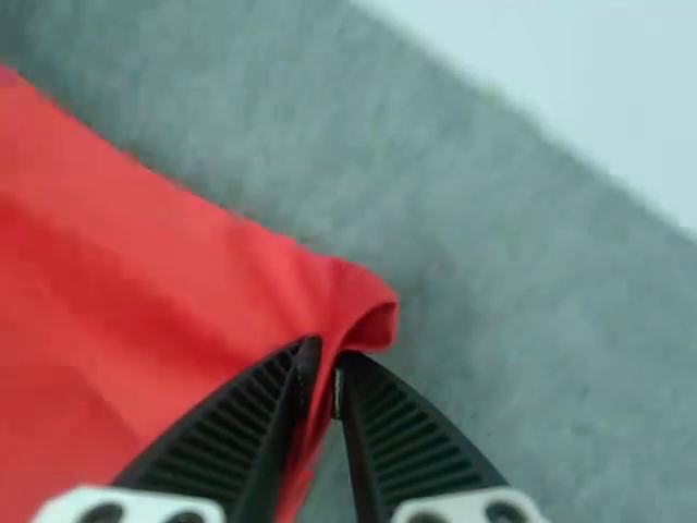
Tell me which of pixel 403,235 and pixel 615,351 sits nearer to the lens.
Pixel 403,235

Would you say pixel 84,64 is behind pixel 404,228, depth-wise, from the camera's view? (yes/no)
No

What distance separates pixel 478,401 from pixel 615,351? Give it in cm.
10.5 cm

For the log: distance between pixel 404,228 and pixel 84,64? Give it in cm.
15.8 cm

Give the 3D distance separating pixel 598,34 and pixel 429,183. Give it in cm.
18.3 cm

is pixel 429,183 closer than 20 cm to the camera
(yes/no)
No

